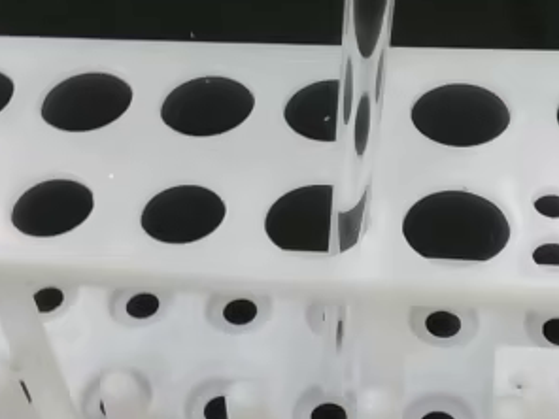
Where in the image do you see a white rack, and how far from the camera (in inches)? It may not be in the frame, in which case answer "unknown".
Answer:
x=214, y=327, 12.9 inches
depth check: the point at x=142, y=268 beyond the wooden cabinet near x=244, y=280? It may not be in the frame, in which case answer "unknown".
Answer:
unknown
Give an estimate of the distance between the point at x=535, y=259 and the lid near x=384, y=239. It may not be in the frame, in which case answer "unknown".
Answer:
unknown
